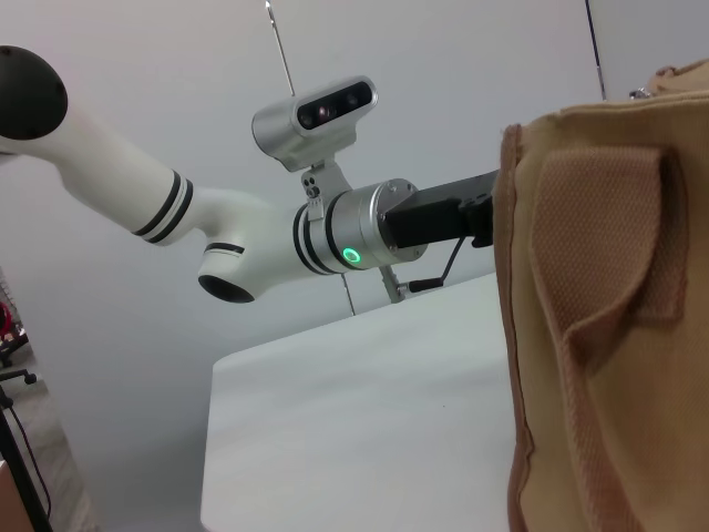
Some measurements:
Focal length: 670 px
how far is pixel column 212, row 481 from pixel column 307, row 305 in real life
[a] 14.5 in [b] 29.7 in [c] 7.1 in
[a]
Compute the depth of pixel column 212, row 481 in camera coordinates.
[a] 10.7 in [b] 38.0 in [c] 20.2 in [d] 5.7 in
[c]
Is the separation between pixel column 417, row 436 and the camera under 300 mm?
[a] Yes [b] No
[b]
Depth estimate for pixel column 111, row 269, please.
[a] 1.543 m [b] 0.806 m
[b]
